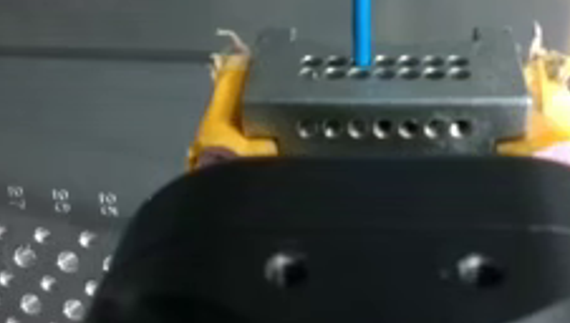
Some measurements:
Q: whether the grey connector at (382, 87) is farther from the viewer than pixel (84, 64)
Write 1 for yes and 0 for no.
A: 0
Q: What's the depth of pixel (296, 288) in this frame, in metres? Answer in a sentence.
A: Seen from the camera, pixel (296, 288) lies at a depth of 0.075 metres.
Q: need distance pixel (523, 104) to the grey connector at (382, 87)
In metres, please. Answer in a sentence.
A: Pixel (523, 104) and the grey connector at (382, 87) are 0.023 metres apart.
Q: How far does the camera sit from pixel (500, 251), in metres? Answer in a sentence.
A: The camera is separated from pixel (500, 251) by 0.077 metres.
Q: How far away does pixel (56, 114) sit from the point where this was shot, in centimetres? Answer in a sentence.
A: The depth of pixel (56, 114) is 28.4 centimetres.
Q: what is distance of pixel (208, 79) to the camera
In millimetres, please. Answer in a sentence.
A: From where the picture was taken, pixel (208, 79) is about 258 millimetres away.
